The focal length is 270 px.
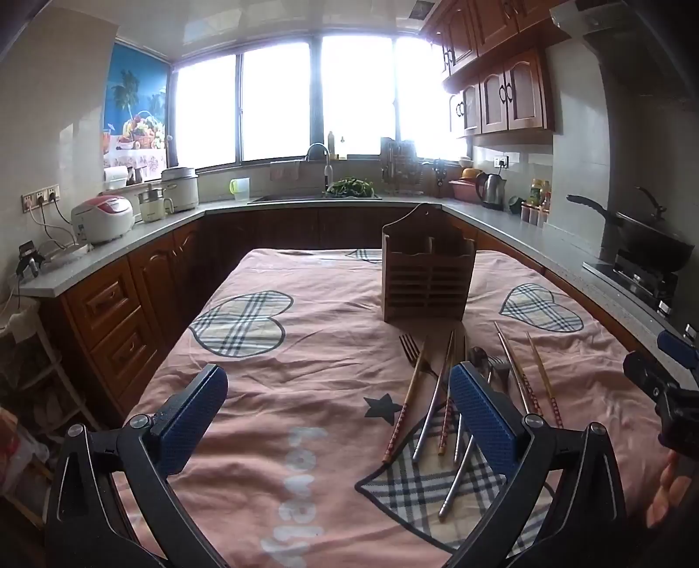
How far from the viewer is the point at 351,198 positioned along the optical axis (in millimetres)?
1508

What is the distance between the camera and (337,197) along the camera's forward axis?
160.1 centimetres

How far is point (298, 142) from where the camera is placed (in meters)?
1.988

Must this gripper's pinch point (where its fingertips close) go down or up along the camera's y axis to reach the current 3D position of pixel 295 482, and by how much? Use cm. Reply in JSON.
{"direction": "down", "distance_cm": 13.7}

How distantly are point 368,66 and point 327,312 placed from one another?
7.468 feet

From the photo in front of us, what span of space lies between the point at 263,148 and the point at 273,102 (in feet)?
1.403

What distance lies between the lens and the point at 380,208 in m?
1.462

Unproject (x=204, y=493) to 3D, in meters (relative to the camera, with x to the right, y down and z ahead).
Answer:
(-0.117, 0.183, 0.165)

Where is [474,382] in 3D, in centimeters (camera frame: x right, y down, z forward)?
(5.0, 3.5, 8.5)

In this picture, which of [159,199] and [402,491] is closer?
[402,491]

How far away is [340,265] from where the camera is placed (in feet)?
2.173

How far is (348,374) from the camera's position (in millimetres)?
319

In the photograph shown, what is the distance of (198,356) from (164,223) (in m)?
1.199

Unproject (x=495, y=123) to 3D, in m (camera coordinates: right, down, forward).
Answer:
(0.872, -0.896, 1.089)

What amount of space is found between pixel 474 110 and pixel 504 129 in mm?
393

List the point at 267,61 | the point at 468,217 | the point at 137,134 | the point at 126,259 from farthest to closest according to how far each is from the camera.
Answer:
the point at 267,61 > the point at 137,134 > the point at 468,217 > the point at 126,259

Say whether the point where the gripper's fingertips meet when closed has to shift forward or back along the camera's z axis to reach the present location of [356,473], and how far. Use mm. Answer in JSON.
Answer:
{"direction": "forward", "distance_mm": 69}

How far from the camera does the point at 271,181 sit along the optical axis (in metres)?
1.909

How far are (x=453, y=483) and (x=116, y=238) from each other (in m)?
1.438

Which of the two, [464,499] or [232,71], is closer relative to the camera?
[464,499]

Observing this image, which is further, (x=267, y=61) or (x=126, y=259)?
(x=267, y=61)

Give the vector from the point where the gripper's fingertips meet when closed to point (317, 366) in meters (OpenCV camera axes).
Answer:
(-0.024, 0.066, 0.201)

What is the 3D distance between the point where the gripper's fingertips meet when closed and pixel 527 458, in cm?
9.9

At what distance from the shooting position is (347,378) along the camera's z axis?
1.025 feet

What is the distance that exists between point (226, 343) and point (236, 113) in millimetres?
2252

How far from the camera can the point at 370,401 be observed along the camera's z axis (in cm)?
27.7

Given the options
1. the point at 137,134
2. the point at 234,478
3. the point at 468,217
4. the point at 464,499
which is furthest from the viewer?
the point at 137,134
